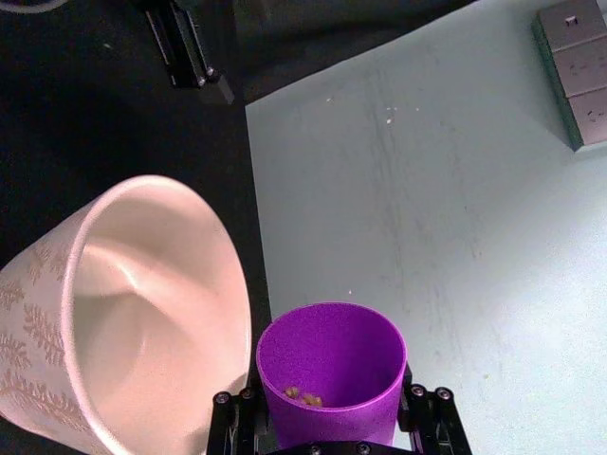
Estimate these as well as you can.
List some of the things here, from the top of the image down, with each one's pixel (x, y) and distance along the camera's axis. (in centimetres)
1. gray block: [571, 23]; 65.2 cm
2. gray block: [581, 68]; 63.7 cm

